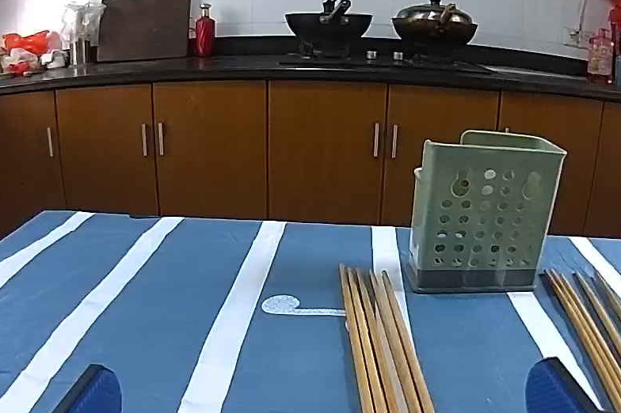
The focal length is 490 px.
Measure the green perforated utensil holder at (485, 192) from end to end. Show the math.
Actual size ≈ 15.7 cm
Opposite edges: (480, 291), (492, 132)
Size in the image = sqrt((492 - 480)^2 + (291 - 132)^2) = 159 px
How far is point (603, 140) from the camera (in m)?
1.555
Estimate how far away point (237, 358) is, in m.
0.349
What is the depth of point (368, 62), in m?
1.585
